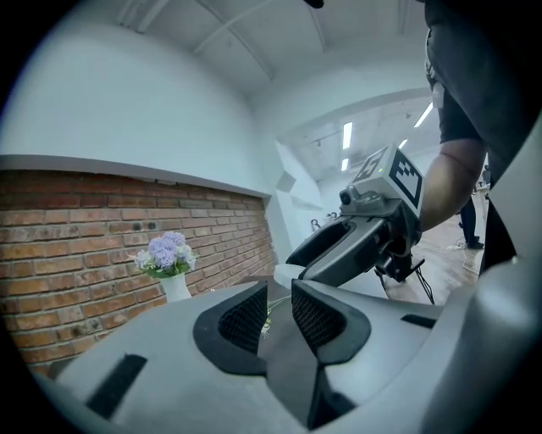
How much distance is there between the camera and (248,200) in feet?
3.888

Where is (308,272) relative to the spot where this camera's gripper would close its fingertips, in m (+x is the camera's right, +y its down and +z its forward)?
(0.022, -0.004, -0.004)

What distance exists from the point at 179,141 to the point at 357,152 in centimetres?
470.2

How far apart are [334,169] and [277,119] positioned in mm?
3810

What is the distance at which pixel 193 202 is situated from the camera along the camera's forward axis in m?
0.690

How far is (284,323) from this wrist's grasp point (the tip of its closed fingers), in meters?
0.351

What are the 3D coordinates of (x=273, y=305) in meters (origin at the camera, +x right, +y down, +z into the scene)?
(-0.001, 0.341, 0.437)

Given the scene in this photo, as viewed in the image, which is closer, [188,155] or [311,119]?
[188,155]

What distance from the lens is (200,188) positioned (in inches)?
29.63

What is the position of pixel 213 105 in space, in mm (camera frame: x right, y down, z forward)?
(-521, -965, 836)

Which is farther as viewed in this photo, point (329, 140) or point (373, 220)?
point (329, 140)

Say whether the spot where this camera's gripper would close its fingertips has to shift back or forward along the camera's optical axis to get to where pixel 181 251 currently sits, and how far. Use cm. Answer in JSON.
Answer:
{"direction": "forward", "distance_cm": 15.2}

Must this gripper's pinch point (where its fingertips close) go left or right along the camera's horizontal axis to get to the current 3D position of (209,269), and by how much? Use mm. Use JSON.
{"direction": "left", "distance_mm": 379}

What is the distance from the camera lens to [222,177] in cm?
77.4

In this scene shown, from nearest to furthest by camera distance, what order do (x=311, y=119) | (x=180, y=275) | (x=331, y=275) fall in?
1. (x=331, y=275)
2. (x=180, y=275)
3. (x=311, y=119)

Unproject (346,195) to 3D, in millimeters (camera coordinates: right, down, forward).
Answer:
(100, -30, 162)

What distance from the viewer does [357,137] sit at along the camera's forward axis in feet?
9.213

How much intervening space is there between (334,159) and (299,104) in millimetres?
3142

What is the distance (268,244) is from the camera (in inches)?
50.05

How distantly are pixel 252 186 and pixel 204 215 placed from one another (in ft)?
1.589

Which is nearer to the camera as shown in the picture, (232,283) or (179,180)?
(179,180)

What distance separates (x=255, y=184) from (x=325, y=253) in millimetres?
1067

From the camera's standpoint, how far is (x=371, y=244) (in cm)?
10.0

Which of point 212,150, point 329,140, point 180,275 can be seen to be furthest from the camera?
point 329,140

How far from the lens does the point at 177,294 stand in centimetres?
27.1

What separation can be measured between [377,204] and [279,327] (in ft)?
1.335

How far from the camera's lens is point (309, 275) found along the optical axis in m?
0.102
